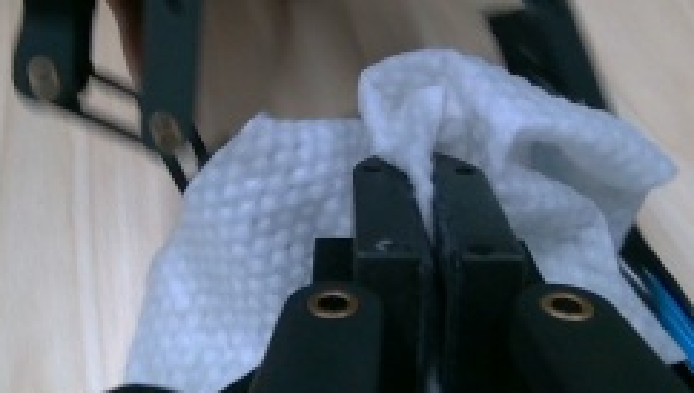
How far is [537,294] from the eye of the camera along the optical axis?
0.226ft

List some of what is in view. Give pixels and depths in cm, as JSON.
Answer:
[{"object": "crumpled white wipe", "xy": [288, 225], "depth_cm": 9.5}]

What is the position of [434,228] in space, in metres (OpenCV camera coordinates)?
(0.012, 0.004, 0.085)

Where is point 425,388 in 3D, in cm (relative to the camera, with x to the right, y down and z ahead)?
(1.0, 2.4, 7.8)

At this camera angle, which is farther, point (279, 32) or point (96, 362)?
point (279, 32)

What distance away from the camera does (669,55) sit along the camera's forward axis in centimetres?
17.8

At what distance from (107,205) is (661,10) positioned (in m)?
0.171

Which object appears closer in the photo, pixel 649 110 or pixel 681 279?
pixel 681 279

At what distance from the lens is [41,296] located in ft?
0.480

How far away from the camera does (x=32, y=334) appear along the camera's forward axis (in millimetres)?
142

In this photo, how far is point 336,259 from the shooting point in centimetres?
8.4

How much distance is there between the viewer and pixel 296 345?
0.062 m

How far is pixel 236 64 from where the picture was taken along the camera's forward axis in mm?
182

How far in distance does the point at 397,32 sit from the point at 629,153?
108 millimetres

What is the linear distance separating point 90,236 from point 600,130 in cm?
12.0

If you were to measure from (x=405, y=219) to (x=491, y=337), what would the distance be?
1.7 centimetres

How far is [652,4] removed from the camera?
0.189 m

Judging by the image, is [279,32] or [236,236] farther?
[279,32]
